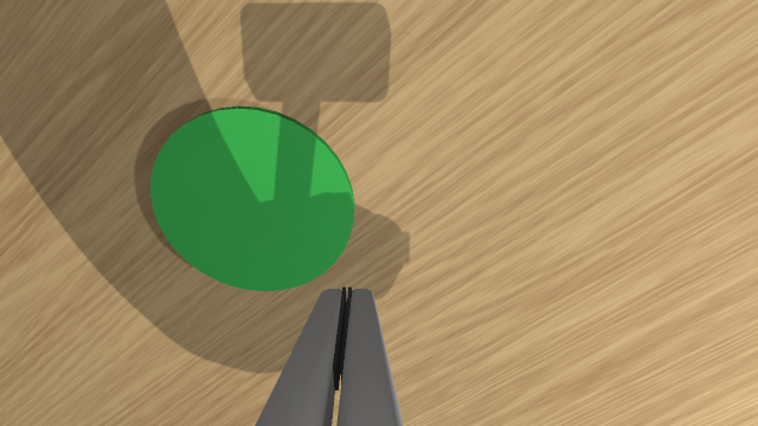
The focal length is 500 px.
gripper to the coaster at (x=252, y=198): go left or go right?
Pretty sure it's left.
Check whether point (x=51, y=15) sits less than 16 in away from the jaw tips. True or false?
True
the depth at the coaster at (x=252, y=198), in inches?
9.3 in or so.
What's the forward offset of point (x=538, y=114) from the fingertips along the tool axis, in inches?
Still 4.3 in.
